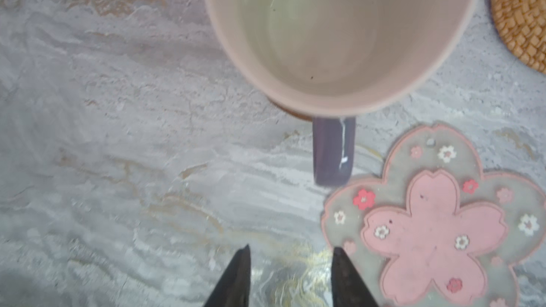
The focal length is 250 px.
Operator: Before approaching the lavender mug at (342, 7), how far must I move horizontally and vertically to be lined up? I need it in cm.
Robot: Right 3.5 centimetres, up 7.4 centimetres.
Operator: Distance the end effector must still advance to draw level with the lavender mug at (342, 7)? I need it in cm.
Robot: 11.0 centimetres.
